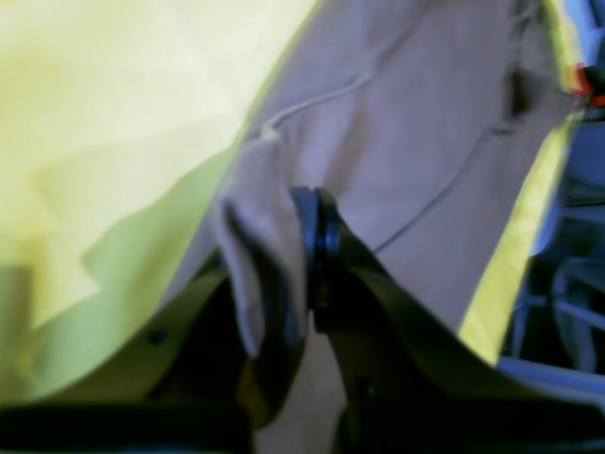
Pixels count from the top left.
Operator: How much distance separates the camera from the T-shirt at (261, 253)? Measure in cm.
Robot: 9.9 cm.
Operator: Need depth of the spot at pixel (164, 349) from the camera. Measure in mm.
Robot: 61 mm.
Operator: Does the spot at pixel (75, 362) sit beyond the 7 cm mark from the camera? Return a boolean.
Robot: True
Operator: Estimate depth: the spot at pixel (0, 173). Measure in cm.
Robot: 10.6 cm.
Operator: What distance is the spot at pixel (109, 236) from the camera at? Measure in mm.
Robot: 124 mm.
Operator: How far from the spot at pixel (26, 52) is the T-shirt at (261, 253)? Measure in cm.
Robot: 10.5 cm.
